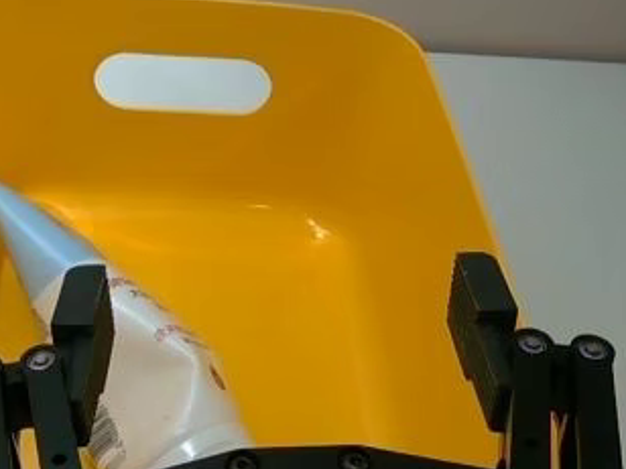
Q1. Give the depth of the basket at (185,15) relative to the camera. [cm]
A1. 31cm.

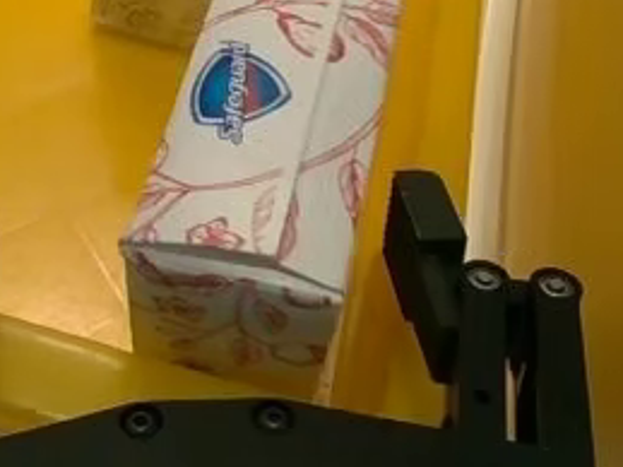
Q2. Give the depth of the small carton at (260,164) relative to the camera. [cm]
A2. 14cm.

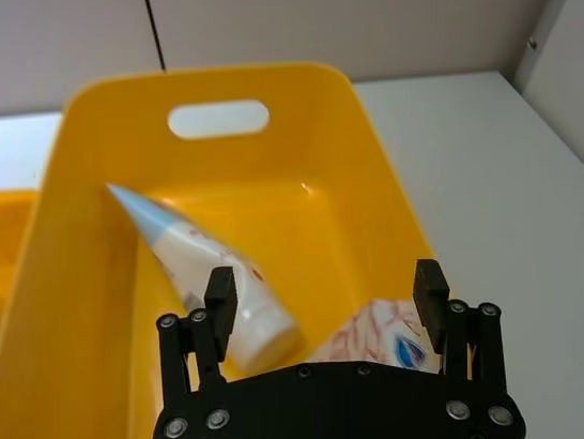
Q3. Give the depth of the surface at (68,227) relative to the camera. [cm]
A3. 26cm.

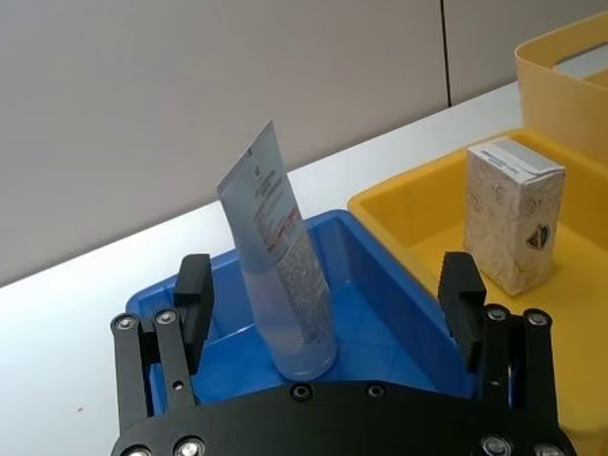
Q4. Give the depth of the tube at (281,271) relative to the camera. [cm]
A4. 32cm.

